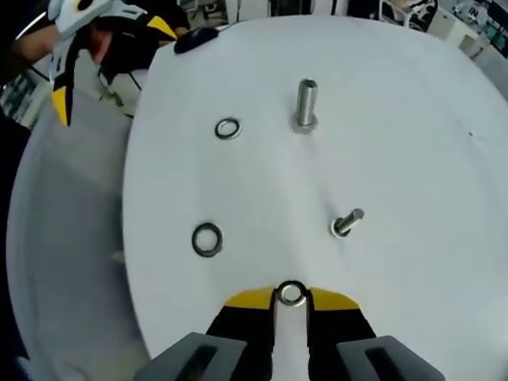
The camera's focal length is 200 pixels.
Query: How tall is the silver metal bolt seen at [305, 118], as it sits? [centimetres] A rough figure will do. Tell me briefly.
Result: It stands 6 centimeters high.
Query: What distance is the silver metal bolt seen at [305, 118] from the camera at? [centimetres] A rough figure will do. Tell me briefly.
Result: About 22 centimeters.
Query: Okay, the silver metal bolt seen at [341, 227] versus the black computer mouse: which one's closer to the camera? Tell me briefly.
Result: The silver metal bolt is the nearer one.
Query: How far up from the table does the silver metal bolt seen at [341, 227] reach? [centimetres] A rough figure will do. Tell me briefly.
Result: Its top is 6 centimeters up.
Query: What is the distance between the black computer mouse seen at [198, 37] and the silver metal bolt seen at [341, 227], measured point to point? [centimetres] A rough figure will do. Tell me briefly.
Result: Roughly 47 centimeters in a straight line.
